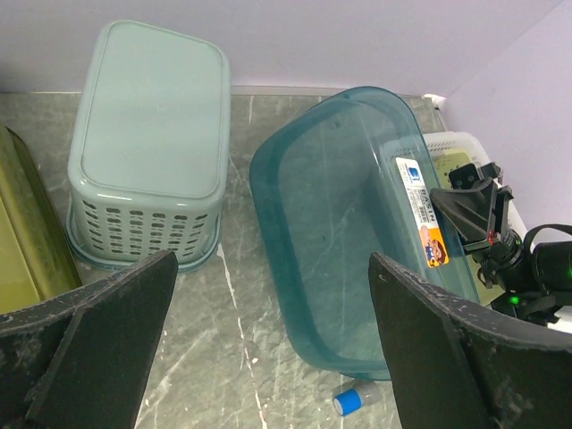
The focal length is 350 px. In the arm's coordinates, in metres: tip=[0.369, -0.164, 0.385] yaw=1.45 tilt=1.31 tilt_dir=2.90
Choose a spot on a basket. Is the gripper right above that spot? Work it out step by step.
Basket: pixel (147, 163)
Going straight down, the gripper lands at: (180, 336)
Offset right in the picture ≈ -0.071 m
Offset up in the picture ≈ 0.148 m
Picture right, in the arm's axes = (cos(yaw), sin(yaw)) = (cos(1.45), sin(1.45)) = (0.121, 0.993)
Picture up, in the arm's axes = (-sin(yaw), cos(yaw)) = (-0.993, 0.121)
Move = offset right × picture right + offset up × picture up = -0.071 × (0.121, 0.993) + 0.148 × (-0.993, 0.121) = (-0.156, -0.053) m
Target = tip + move = (0.369, -0.164) + (-0.156, -0.053) = (0.213, -0.217) m
Length of the move = √((-0.156)² + (-0.053)²) = 0.165 m
Lined up (within 0.02 m)? 0.165 ≥ 0.02, so no
